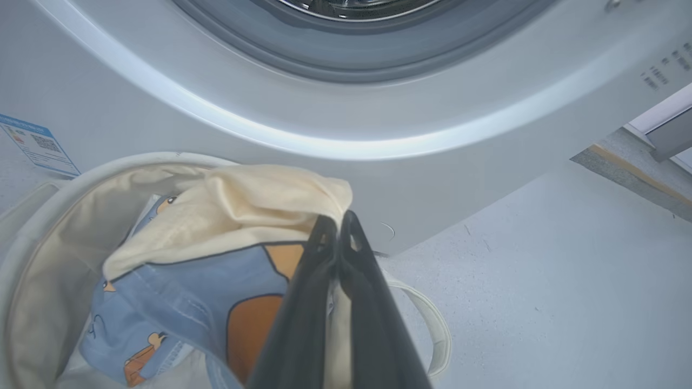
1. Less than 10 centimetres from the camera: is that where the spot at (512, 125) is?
No
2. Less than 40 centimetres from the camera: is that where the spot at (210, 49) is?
Yes
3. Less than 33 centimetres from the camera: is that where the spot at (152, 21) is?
Yes
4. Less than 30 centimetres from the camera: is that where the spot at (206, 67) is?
Yes
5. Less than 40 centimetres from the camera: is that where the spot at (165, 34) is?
Yes
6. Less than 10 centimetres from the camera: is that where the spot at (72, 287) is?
No
